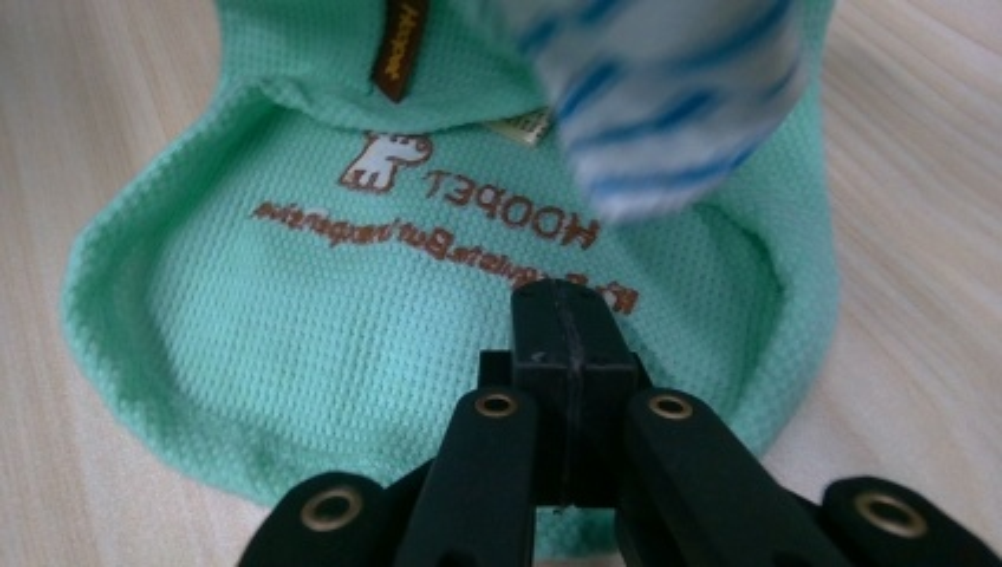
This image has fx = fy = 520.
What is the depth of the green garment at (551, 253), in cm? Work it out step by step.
True size ≈ 18.4 cm
Edge pixels: (72, 253), (833, 253)
Apparent size = 833 - 72 = 761 px
Distance from the camera = focal length · true size / apparent size = 520 · 18.4 / 761 = 12.6 cm
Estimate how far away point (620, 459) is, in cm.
7.6
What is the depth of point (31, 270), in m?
0.136
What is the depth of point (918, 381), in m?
0.106
